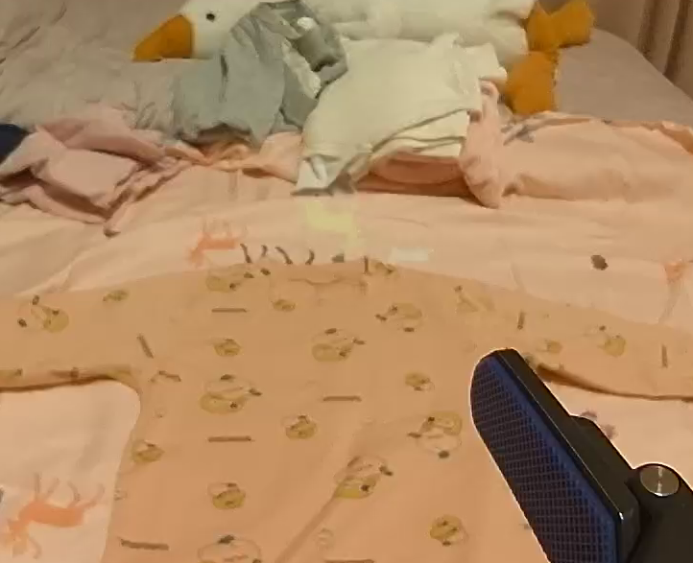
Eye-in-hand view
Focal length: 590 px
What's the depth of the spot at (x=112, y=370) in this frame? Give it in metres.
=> Maybe 0.476 m.
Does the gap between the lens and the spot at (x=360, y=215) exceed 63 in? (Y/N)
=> N
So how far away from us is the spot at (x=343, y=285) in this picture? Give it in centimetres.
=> Looks like 62.4 cm.
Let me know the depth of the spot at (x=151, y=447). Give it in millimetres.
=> About 426 mm from the camera.
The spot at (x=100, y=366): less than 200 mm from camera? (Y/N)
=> N
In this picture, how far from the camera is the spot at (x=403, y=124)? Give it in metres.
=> It's roughly 0.725 m from the lens.
